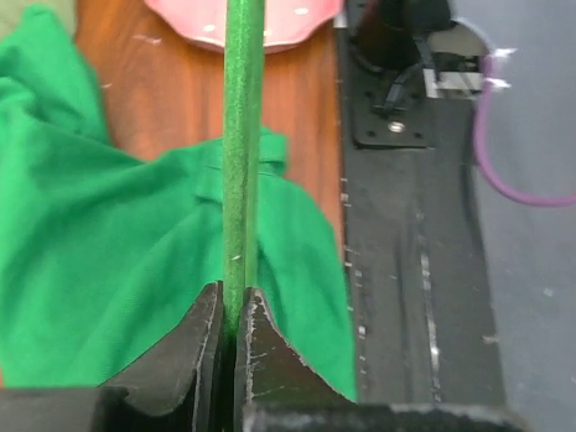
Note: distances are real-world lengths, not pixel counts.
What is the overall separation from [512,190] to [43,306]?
37.2 cm

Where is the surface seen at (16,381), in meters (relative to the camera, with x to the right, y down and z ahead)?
(-0.171, 0.105, 0.293)

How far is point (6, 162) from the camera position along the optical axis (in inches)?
11.65

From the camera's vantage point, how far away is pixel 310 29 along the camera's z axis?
0.44m

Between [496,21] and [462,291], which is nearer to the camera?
[462,291]

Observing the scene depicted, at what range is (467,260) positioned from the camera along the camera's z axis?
386 mm

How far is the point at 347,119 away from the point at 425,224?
113 mm

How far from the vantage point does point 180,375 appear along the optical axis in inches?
3.14

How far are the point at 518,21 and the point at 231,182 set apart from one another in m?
0.47

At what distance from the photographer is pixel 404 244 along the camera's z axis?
0.39 meters

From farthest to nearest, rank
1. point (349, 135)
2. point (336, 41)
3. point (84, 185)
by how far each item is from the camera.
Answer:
point (336, 41) > point (349, 135) > point (84, 185)

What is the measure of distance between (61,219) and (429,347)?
276 mm

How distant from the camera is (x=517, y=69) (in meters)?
0.46

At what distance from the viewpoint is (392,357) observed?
1.169 feet

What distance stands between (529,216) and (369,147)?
14.1cm

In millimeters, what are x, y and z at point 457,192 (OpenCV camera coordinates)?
(140, -19, 408)

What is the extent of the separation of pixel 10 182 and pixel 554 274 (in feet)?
1.32

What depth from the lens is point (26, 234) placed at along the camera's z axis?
0.988 ft

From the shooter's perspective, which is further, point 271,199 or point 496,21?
point 496,21

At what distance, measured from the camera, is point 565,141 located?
43.4 cm

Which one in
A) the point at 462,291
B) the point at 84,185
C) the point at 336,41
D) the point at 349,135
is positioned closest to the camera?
the point at 84,185

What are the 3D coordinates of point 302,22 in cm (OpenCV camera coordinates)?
(1.4, -18.1, 45.3)

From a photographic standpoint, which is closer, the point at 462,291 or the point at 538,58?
the point at 462,291
